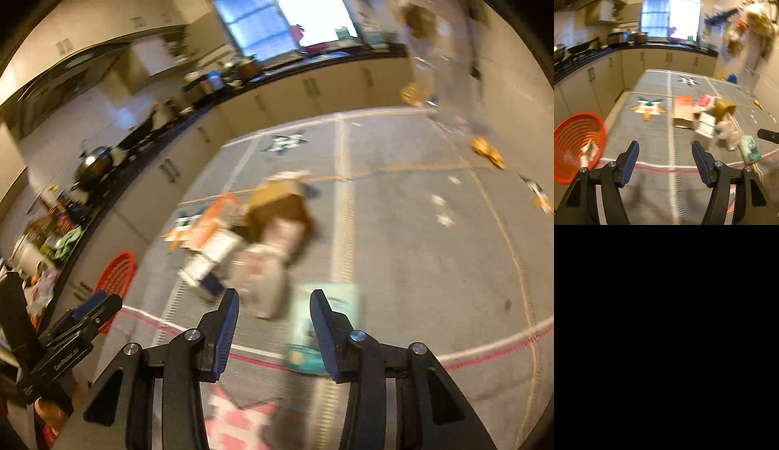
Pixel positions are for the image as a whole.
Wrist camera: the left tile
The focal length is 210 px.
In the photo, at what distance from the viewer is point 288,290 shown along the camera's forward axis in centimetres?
20.5

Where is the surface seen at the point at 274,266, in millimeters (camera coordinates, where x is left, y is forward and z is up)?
(-1, 187, -24)

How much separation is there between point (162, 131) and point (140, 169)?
2.179 feet

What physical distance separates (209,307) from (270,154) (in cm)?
32.1

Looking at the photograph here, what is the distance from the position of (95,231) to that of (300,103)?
1436mm

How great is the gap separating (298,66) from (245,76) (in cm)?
54.8

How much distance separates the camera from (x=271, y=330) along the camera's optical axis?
0.184 meters

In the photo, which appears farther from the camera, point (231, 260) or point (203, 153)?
point (203, 153)

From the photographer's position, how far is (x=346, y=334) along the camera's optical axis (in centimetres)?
7.8

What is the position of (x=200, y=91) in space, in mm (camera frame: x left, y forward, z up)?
(565, 1290, 1147)

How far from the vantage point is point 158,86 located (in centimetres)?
136.8

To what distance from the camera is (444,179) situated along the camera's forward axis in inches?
7.99

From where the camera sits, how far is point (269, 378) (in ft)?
0.504

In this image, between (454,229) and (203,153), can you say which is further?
(203,153)

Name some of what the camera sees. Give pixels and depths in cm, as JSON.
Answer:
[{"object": "teal-and-white flat packet", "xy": [300, 323], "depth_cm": 16.1}]

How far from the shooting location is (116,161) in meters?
1.145

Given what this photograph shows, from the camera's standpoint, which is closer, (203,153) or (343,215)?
(343,215)

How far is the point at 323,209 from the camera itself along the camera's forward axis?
0.836 ft
